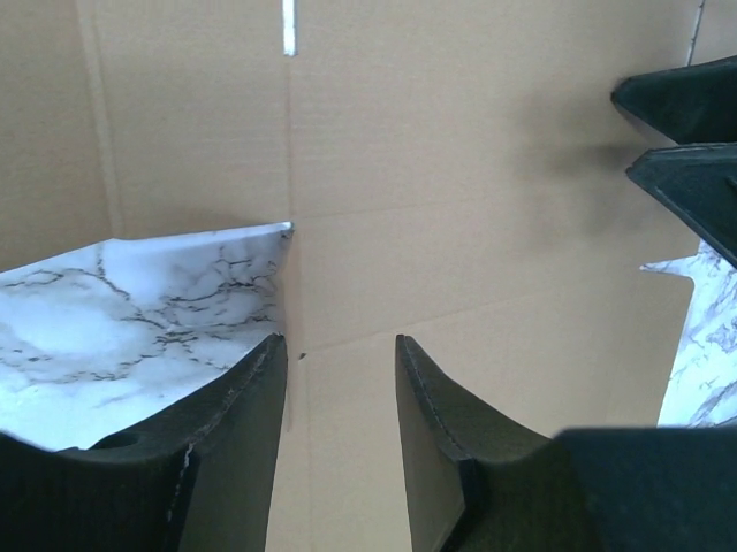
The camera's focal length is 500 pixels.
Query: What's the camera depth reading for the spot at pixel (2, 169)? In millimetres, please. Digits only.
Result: 141
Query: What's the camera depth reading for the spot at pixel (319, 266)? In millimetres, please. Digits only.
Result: 210
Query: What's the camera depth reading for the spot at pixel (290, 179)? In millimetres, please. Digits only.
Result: 191
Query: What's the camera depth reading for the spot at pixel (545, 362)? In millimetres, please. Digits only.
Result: 318
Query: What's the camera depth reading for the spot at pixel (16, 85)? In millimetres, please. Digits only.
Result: 137
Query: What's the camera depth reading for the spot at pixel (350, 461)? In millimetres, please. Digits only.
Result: 255
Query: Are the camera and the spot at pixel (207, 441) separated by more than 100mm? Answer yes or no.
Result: No.
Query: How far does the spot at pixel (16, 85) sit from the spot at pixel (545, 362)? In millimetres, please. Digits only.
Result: 298
